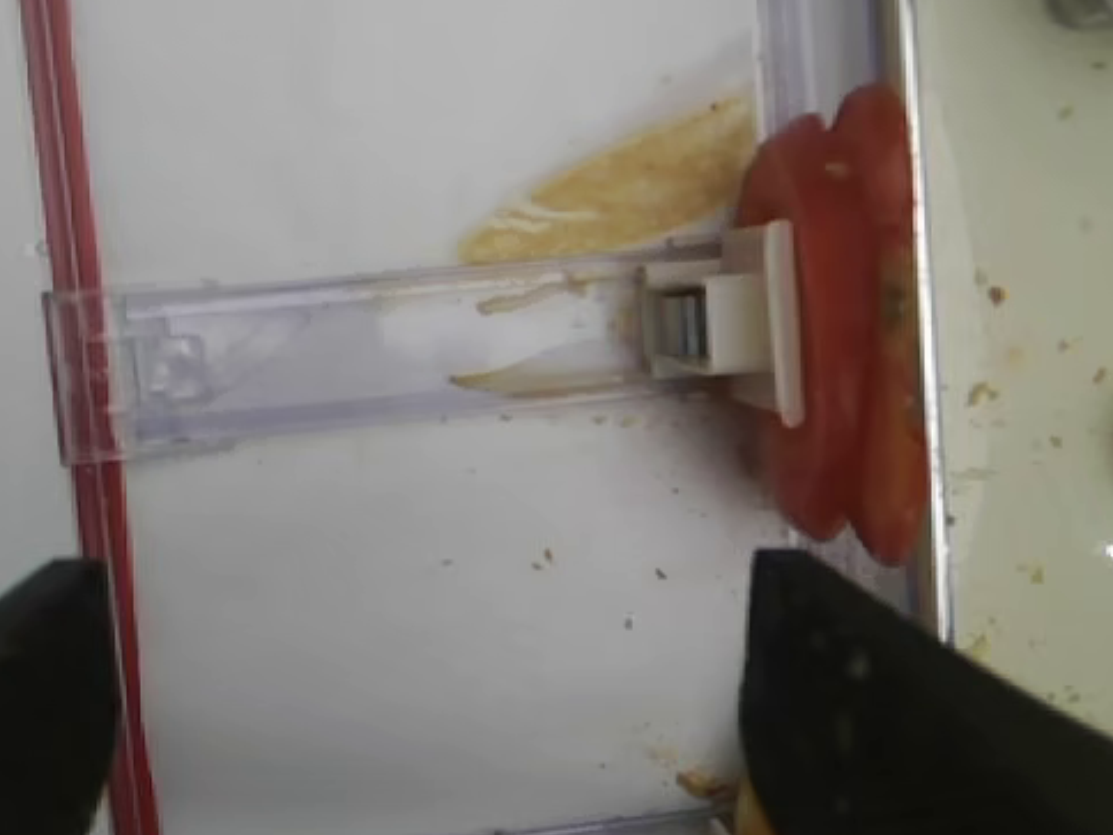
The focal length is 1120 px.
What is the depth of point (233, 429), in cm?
25.8
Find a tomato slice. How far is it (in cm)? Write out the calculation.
Position in the image: (801, 185)
Edge pixels: (792, 122), (836, 531)
Size in the image = sqrt((836 - 792)**2 + (531 - 122)**2) = 411 px
Real size ~ 8.2 cm
Depth = focal length * real size / size in the image = 1120 * 8.2 / 411 = 22.3 cm
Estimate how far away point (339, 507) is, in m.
0.261
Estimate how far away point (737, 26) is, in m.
0.261
